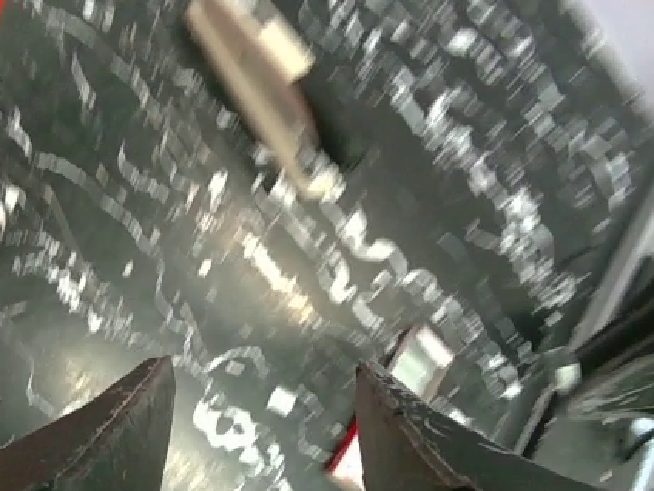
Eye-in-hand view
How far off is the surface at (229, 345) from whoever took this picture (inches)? 14.5 inches
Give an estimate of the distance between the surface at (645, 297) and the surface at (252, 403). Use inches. 8.7 inches
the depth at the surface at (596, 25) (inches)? 26.5 inches
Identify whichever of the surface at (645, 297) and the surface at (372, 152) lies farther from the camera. The surface at (372, 152)
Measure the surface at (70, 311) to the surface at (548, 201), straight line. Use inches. 17.0 inches
